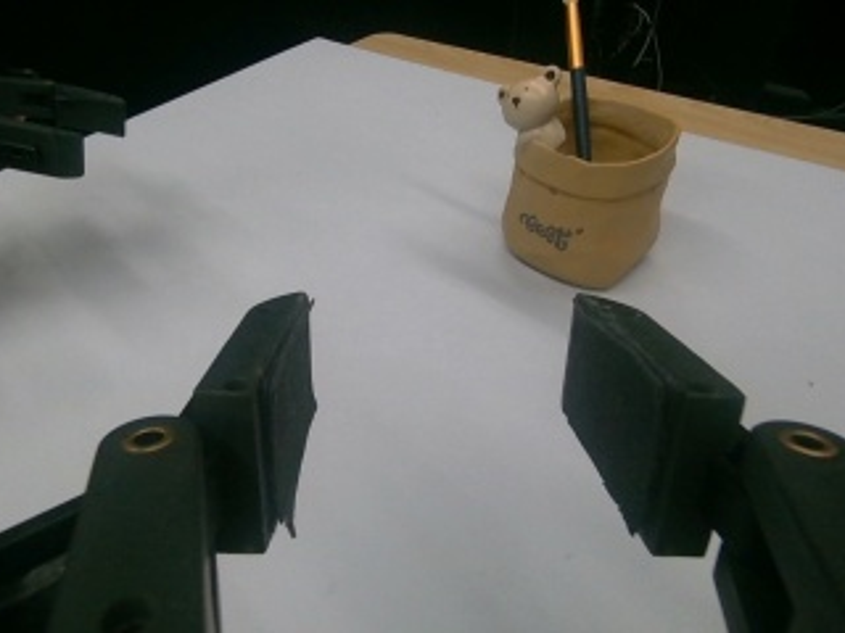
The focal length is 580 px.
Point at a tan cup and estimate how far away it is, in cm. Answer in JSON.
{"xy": [582, 204], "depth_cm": 27.7}
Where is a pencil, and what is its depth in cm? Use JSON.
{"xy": [582, 143], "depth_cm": 30.3}
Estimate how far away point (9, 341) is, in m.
0.338
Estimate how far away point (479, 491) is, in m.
0.235
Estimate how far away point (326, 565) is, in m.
0.220
